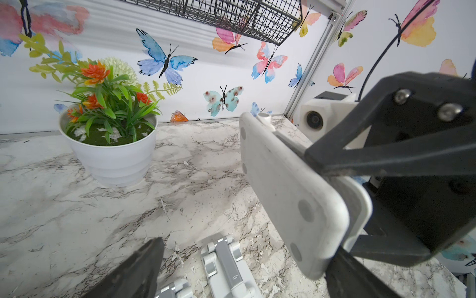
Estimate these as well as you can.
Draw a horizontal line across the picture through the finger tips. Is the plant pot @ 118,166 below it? No.
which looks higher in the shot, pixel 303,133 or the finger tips Pixel 303,133.
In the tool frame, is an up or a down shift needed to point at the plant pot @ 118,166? Down.
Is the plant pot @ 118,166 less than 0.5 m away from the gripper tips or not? Yes.
